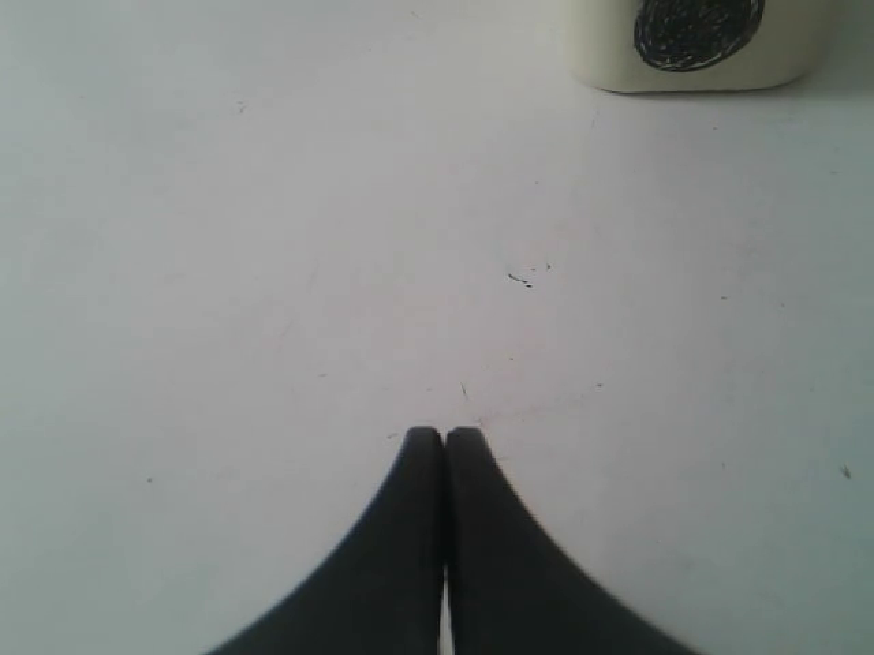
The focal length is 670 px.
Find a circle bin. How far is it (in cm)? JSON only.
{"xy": [695, 42], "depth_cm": 38.4}
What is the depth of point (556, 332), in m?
0.30
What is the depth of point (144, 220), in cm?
38.6
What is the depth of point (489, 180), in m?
0.38
